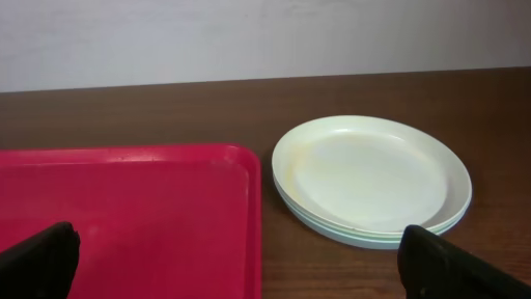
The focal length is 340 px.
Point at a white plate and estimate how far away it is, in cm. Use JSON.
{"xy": [367, 173], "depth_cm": 36.1}
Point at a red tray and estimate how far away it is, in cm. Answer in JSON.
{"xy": [160, 202], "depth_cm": 35.5}
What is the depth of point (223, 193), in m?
0.361
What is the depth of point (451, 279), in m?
0.072
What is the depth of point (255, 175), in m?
0.368
